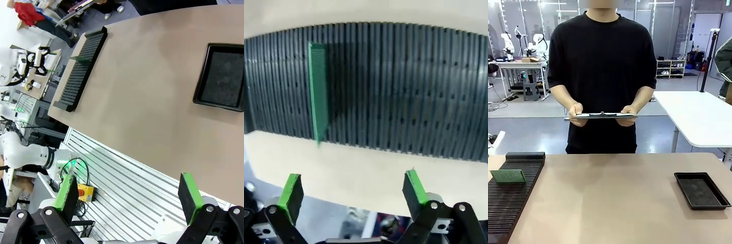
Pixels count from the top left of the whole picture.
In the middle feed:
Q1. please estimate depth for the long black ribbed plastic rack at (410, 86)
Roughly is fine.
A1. approx. 23 cm

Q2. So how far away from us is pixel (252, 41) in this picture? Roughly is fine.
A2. approx. 25 cm

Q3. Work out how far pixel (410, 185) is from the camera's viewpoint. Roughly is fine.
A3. approx. 12 cm

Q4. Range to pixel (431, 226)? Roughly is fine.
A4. approx. 8 cm

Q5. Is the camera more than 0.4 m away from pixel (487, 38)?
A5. nope

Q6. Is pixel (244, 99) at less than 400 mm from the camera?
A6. yep

